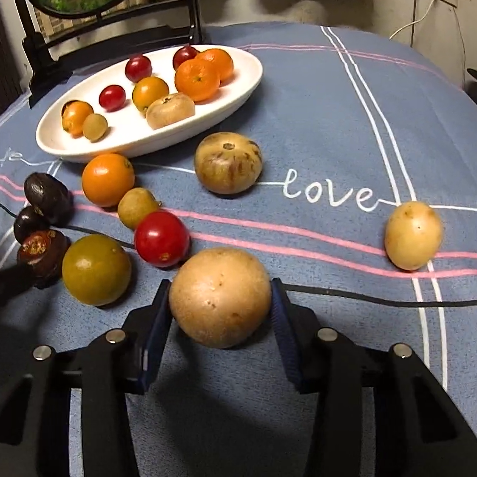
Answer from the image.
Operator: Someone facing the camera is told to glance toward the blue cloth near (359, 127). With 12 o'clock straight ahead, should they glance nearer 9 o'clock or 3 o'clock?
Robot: 9 o'clock
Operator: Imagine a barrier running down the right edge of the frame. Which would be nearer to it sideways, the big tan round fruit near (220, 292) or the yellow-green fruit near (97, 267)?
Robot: the big tan round fruit
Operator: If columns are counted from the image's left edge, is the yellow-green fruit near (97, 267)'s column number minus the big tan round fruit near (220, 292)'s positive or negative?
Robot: negative
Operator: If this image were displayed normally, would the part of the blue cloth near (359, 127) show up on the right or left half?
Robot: right
